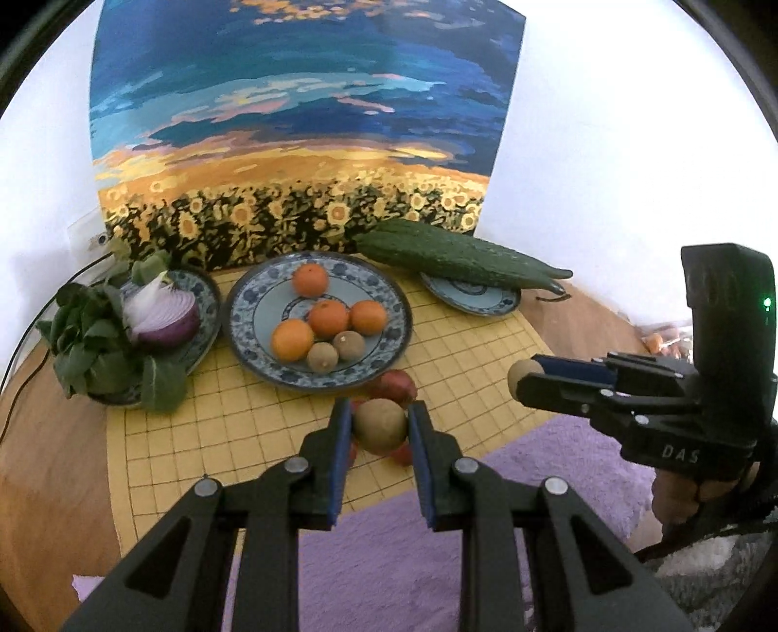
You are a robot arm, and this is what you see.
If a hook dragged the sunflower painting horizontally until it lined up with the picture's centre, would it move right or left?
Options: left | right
right
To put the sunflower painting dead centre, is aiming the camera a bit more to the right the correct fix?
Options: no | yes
no
